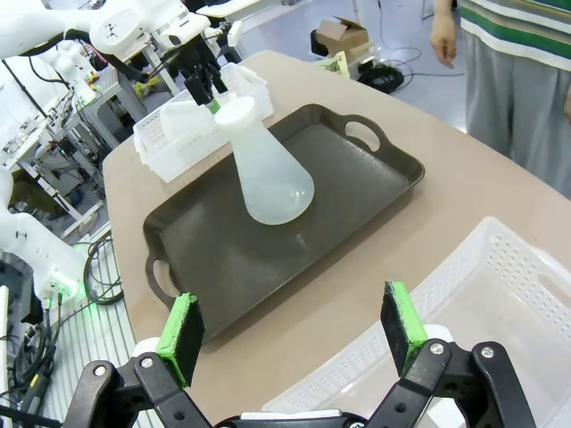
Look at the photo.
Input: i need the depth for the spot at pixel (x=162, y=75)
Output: About 2.189 metres.
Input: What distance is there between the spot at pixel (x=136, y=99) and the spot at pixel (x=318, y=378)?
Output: About 2.862 metres.
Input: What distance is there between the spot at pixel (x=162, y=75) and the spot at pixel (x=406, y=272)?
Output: About 2.443 metres.
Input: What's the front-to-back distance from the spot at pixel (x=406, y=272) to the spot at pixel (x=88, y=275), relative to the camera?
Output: About 0.388 metres.
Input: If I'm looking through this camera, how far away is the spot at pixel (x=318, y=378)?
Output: About 0.260 metres.
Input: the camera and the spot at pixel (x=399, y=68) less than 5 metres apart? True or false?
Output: True.
